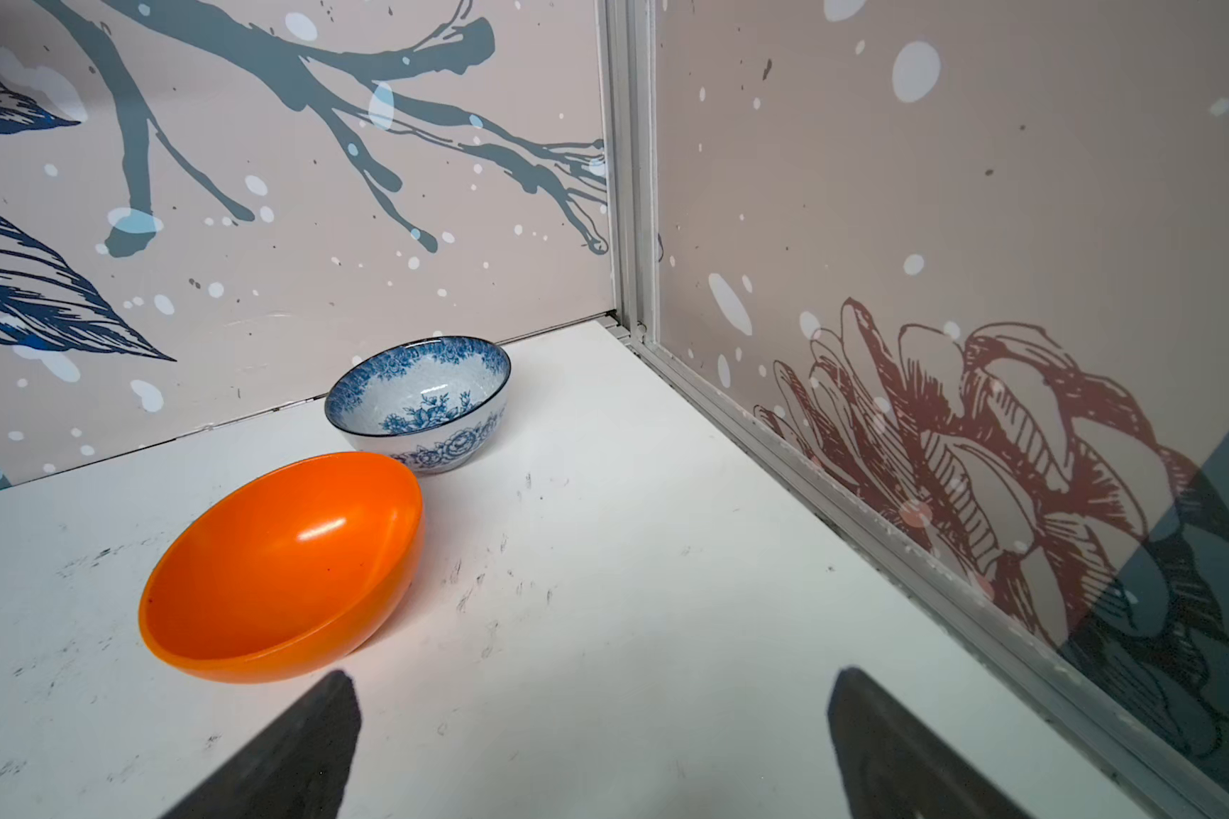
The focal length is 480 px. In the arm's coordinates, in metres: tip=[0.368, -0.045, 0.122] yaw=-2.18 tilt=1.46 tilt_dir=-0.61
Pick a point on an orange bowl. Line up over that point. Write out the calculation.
Orange bowl: pixel (283, 575)
Where the gripper would land: below the image
Gap right in the image ≈ -0.161 m
Gap up in the image ≈ 0.107 m
Image right, in the arm's axes = (cos(yaw), sin(yaw)) = (cos(-2.18), sin(-2.18)) = (-0.572, -0.820)
Image up, in the arm's axes = (-sin(yaw), cos(yaw)) = (0.820, -0.572)
Move = gap right × image right + gap up × image up = -0.161 × (-0.572, -0.820) + 0.107 × (0.820, -0.572) = (0.180, 0.071) m
Target = tip + move = (0.368, -0.045) + (0.180, 0.071) = (0.548, 0.026) m
Length of the move = √(0.180² + 0.071²) = 0.193 m
Lined up before moving (within 0.02 m)? 0.193 ≥ 0.02, so no
